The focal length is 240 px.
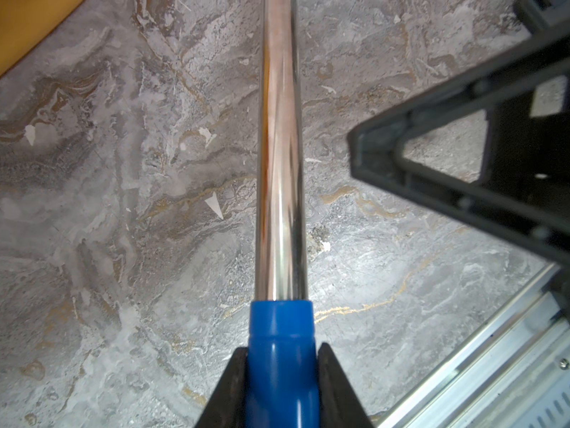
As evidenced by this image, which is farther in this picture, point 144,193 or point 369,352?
point 369,352

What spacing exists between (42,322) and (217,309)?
0.399 ft

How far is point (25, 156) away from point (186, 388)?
194mm

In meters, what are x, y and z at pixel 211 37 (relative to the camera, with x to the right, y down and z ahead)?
(-0.055, -0.122, 0.179)

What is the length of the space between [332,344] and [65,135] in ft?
0.812

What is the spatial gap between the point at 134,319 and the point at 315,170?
172 millimetres

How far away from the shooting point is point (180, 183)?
17.7cm

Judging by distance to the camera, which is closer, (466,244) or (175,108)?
(175,108)

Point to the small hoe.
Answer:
(280,167)

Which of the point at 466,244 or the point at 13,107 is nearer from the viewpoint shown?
the point at 13,107

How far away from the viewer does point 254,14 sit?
183 mm

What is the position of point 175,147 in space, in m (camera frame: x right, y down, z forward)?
(-0.081, -0.046, 0.176)

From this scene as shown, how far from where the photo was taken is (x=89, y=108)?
6.59 inches

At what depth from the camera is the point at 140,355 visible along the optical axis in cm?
17.5

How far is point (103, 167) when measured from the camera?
16.9 centimetres

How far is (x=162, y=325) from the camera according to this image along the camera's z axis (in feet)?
0.580

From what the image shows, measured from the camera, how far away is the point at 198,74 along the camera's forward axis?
178 mm

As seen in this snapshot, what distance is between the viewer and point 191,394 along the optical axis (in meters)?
0.180
